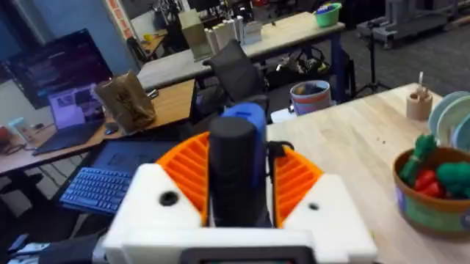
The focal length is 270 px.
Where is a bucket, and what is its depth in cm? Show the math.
Pixel: (312, 102)
Edge pixels: (292, 100), (330, 91)
Apparent size = √((330 - 292)² + (100 - 91)²) = 39 px
Physical size ≈ 14.5 cm
Depth = focal length × physical size / apparent size = 270 × 14.5 / 39 = 100.4 cm
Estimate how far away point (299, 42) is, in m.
2.094
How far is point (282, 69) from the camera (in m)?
2.601
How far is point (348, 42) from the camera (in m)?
3.919
